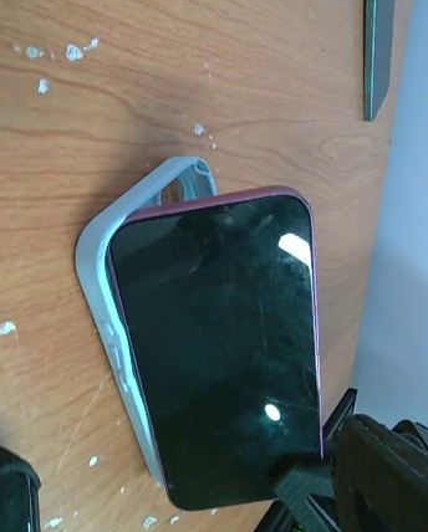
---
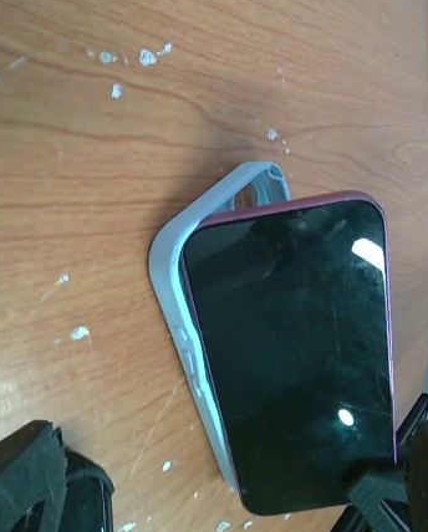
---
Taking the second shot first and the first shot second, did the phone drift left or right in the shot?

left

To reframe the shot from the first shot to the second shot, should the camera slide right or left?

left

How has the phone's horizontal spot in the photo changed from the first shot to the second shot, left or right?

right

